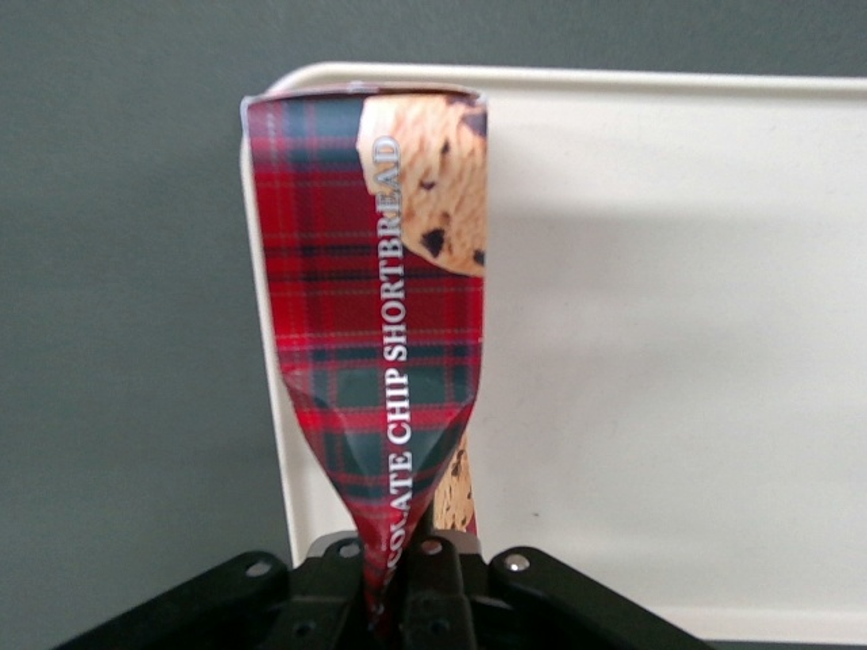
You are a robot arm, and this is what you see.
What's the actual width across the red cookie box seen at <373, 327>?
3.9 centimeters
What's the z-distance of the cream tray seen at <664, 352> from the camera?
20.9 centimeters
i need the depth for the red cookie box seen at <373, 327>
9.8 centimeters
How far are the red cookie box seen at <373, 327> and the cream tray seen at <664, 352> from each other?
15.2 centimeters
